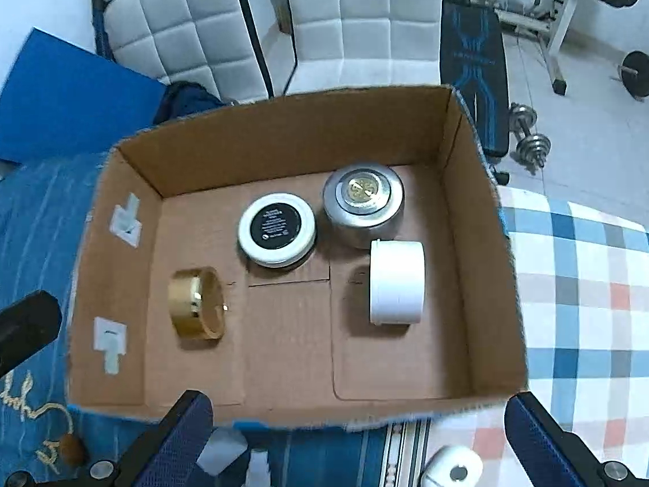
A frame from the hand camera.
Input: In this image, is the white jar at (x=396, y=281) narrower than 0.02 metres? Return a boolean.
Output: False
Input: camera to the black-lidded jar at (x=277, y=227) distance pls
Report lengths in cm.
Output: 28.9
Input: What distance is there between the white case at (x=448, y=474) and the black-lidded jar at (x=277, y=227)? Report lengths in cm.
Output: 24.8
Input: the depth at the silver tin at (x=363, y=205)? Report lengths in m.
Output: 0.261
